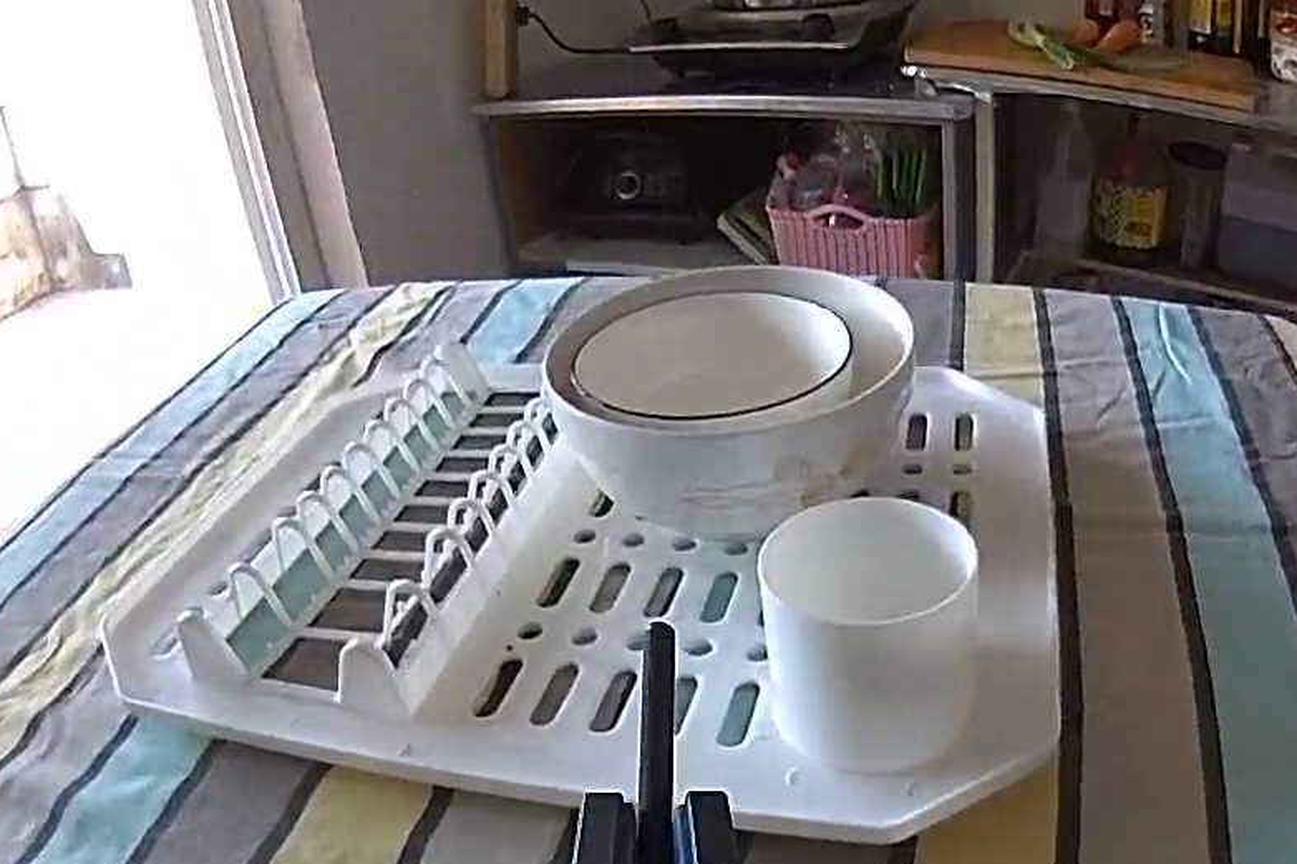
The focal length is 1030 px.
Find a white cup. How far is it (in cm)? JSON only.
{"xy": [864, 582], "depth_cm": 32.2}
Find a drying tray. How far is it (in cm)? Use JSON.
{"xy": [422, 597], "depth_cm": 38.5}
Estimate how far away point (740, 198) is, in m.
1.46
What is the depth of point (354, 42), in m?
1.18
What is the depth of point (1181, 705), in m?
0.33
